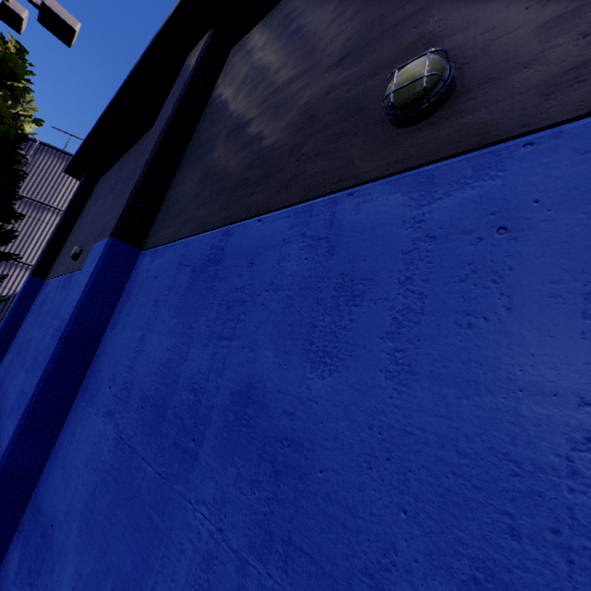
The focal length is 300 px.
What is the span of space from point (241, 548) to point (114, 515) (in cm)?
164

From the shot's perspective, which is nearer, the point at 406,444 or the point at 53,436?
the point at 406,444

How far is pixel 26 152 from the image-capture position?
49.1 ft

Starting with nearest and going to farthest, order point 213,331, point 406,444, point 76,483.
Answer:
point 406,444 < point 213,331 < point 76,483

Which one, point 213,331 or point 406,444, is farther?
point 213,331

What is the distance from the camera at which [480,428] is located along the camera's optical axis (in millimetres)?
1183

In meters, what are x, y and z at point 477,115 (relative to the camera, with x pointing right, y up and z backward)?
(1.08, 1.07, -1.75)

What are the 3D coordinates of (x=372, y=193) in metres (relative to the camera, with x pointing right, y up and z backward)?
(0.54, 0.71, -2.06)

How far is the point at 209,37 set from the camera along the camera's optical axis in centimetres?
607

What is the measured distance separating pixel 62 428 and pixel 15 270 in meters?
14.1

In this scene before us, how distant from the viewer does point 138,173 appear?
5.22m

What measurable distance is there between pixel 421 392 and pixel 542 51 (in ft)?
6.54

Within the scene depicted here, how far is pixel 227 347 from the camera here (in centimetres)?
245

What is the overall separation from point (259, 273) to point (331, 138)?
1382 millimetres

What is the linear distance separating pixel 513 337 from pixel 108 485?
3.53 metres

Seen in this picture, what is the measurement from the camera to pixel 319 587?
133 cm

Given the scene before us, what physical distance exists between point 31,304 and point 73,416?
10359mm

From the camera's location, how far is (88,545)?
2652 mm

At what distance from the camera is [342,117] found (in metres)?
2.67

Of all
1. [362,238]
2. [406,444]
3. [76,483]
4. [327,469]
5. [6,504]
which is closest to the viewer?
[406,444]

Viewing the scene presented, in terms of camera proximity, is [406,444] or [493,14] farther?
[493,14]

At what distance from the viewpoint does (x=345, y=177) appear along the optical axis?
91.0 inches

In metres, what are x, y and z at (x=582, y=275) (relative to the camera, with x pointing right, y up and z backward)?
(1.13, 0.08, -1.16)
